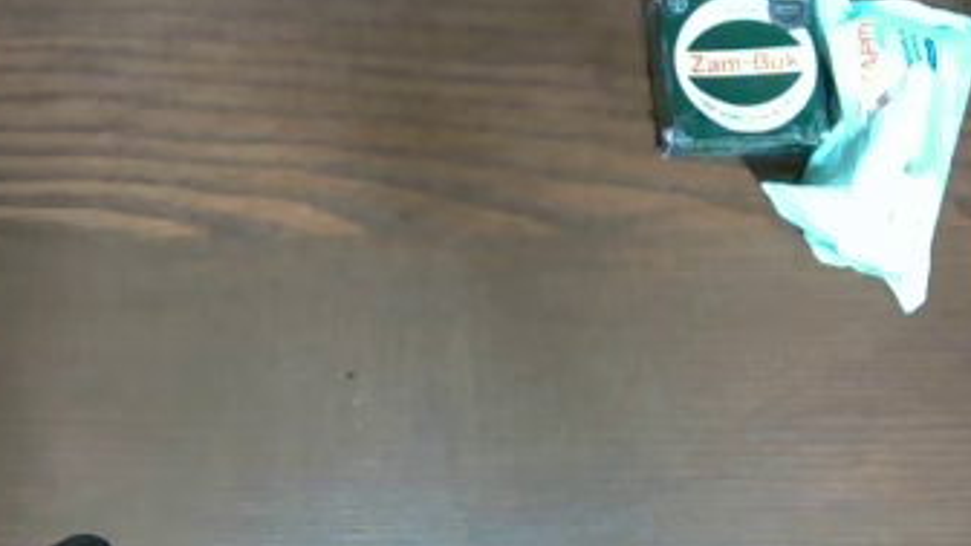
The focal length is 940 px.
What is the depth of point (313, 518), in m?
0.345
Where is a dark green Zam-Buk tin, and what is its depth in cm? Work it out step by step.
Pixel: (738, 70)
Endpoints: (653, 74), (820, 69)
Span in the image = sqrt((820 - 653)^2 + (74 - 69)^2) = 167 px
Real span ≈ 6.5 cm
Depth = focal length * real span / span in the image = 940 * 6.5 / 167 = 36.6 cm
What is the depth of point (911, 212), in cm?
35.2
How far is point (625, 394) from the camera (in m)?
0.363
